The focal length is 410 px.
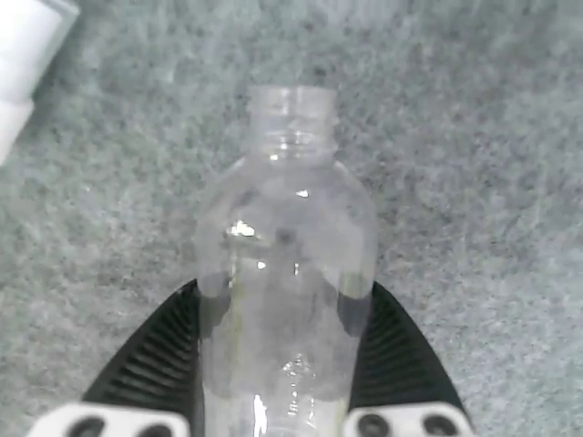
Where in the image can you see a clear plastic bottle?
(286, 245)

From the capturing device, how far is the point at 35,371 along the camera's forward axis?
134 mm

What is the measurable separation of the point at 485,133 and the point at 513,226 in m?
0.032

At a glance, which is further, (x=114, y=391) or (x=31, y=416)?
(x=31, y=416)

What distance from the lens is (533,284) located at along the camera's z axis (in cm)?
13.6

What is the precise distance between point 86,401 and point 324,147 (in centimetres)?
7.8

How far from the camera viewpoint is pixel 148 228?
0.396 ft

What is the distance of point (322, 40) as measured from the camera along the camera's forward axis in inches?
4.23

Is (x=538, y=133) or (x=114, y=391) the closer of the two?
(x=114, y=391)

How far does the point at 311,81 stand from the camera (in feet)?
0.362

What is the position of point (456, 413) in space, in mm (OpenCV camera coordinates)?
(30, 37, 78)

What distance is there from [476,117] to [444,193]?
0.076 ft

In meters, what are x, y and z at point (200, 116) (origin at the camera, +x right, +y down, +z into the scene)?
(-0.027, -0.028, 0.112)

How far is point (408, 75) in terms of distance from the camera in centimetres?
11.2

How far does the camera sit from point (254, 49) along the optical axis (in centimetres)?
10.7

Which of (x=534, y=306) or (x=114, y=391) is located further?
(x=534, y=306)

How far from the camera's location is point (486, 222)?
128mm

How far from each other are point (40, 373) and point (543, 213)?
0.169 metres
